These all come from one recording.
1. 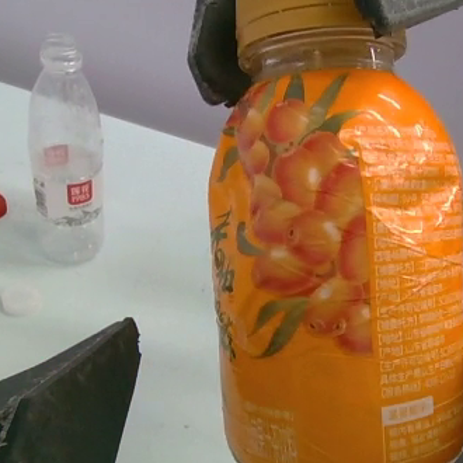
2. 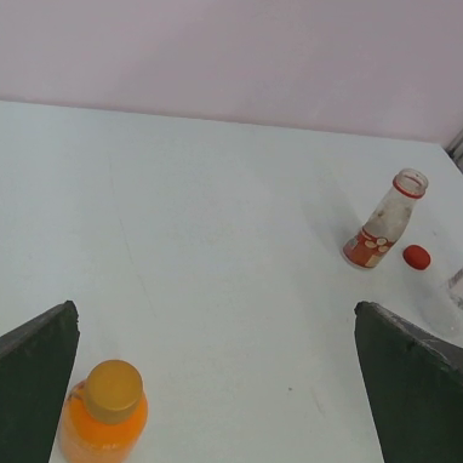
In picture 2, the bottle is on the left.
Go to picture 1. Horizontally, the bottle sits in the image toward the right.
